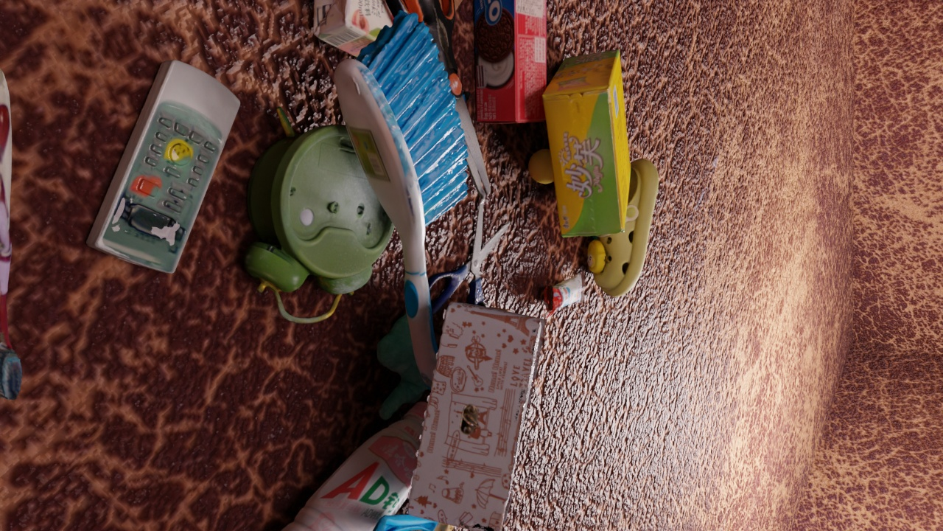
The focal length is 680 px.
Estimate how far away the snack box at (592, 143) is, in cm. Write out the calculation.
Edge pixels: (580, 55), (598, 236)
Physical size across the line of sight ≈ 20.5 cm
Size in pixels = √((598 - 580)² + (236 - 55)²) = 182 px
Depth = focal length × physical size / size in pixels = 680 × 20.5 / 182 = 76.6 cm
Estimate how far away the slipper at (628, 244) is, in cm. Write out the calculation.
Edge pixels: (638, 159), (608, 295)
Physical size across the line of sight ≈ 18.9 cm
Size in pixels = √((638 - 608)² + (295 - 159)²) = 139 px
Depth = focal length × physical size / size in pixels = 680 × 18.9 / 139 = 92.5 cm
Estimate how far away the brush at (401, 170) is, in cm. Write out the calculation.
Edge pixels: (338, 64), (432, 379)
Physical size across the line of sight ≈ 26.5 cm
Size in pixels = √((432 - 338)² + (379 - 64)²) = 329 px
Depth = focal length × physical size / size in pixels = 680 × 26.5 / 329 = 54.8 cm
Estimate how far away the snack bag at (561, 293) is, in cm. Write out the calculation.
Edge pixels: (545, 302), (583, 286)
Physical size across the line of sight ≈ 5.3 cm
Size in pixels = √((583 - 545)² + (302 - 286)²) = 41 px
Depth = focal length × physical size / size in pixels = 680 × 5.3 / 41 = 87.9 cm
